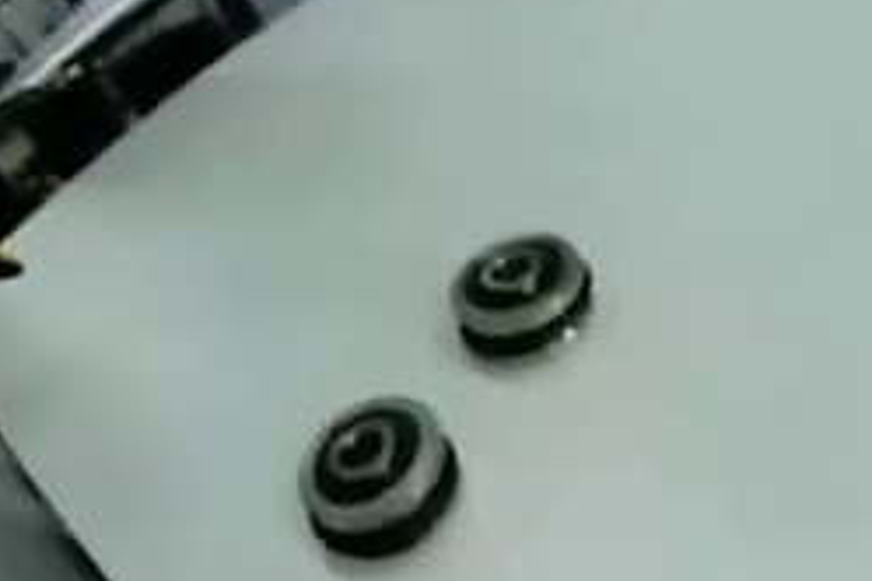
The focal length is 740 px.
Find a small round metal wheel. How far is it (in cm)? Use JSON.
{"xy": [386, 463], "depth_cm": 18.5}
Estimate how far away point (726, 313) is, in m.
0.20
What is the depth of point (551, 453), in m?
0.19
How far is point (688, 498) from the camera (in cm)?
16.4
